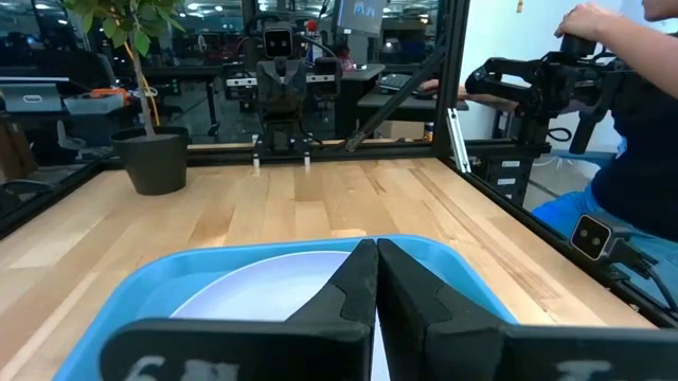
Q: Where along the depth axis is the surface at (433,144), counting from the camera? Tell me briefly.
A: Along the camera's viewing axis, the surface at (433,144) is 82.2 cm out.
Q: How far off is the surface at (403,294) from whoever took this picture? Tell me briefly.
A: The surface at (403,294) is at a depth of 7.4 cm.
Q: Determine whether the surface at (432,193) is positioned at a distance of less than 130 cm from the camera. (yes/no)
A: Yes
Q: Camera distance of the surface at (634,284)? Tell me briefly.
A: In this image, the depth of the surface at (634,284) is roughly 36.7 cm.
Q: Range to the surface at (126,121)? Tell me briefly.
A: Seen from the camera, the surface at (126,121) lies at a depth of 257.1 cm.
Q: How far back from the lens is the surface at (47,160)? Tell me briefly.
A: The distance from the camera to the surface at (47,160) is 328.3 cm.
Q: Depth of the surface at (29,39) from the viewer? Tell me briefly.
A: The surface at (29,39) appears at a camera distance of 286.9 cm.
